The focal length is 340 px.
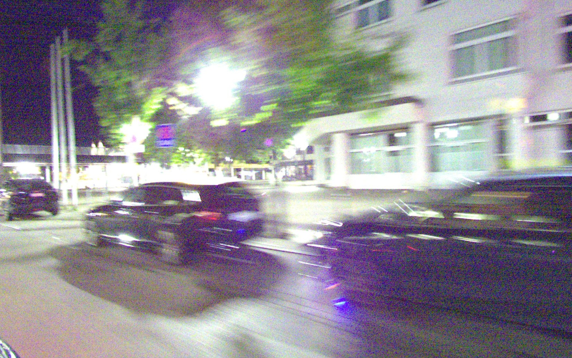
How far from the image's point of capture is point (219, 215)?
5487mm

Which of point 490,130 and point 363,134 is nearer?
point 490,130

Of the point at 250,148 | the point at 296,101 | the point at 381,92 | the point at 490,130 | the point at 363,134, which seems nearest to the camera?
the point at 381,92

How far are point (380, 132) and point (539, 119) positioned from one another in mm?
8145

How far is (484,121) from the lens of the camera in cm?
1684

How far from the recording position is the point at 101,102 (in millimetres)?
10903

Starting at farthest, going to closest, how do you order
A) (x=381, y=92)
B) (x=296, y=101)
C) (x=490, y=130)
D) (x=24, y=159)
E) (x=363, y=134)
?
(x=24, y=159)
(x=363, y=134)
(x=490, y=130)
(x=296, y=101)
(x=381, y=92)

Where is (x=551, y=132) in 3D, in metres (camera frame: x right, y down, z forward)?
(11.28, -1.93, 15.04)

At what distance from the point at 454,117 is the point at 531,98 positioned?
3021mm

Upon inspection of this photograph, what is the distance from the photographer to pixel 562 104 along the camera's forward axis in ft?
48.5

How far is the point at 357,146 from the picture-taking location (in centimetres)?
2164

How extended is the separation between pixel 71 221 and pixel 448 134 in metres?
17.7

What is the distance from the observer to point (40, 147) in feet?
128

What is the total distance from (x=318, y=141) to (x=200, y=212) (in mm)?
20964

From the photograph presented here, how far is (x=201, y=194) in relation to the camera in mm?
5605

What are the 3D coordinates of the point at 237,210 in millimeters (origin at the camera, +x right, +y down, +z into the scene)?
(-838, 531, 5870)

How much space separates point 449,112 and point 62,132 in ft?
61.1

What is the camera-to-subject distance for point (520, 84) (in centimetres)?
1460

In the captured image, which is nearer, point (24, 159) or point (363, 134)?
point (363, 134)

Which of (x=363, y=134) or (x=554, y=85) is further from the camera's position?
(x=363, y=134)

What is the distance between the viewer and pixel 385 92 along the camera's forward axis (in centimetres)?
636

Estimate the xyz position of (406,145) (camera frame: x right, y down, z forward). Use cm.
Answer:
(667, -180, 1928)

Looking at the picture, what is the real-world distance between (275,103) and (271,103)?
24 centimetres
